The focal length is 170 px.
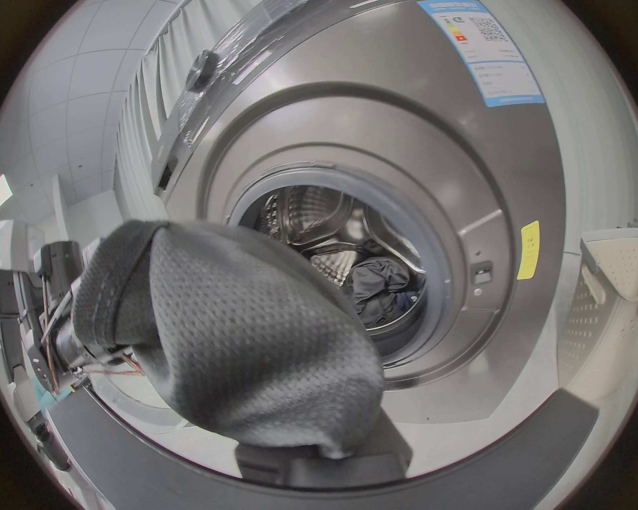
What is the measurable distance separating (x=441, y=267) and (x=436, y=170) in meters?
0.09

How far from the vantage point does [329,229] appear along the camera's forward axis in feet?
1.64

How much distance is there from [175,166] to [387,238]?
48.8 cm

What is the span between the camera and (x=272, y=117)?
0.456ft

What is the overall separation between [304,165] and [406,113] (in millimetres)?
100

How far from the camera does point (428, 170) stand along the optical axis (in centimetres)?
11.5

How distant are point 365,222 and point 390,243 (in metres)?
0.09

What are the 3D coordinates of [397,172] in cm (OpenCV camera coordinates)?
(6.4, -6.8, 12.7)

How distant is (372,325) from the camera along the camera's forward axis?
0.32 m

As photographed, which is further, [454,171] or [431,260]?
[431,260]

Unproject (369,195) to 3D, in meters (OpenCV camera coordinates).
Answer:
(0.043, -0.051, 0.141)

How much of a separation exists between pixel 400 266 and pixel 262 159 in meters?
0.33

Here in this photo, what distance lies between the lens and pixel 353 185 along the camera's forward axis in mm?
144

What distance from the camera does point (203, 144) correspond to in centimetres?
18.0

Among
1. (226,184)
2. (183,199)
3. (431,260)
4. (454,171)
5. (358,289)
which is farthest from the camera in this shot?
(358,289)

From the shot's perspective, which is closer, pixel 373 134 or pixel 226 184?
pixel 373 134

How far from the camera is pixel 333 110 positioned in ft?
0.39

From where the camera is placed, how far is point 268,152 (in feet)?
0.54

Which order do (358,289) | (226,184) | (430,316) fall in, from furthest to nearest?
(358,289) > (226,184) > (430,316)

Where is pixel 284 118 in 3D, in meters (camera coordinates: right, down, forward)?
(-0.033, -0.130, 0.137)

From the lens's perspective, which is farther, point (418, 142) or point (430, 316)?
point (430, 316)

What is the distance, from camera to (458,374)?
0.578ft

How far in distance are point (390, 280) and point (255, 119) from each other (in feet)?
1.18
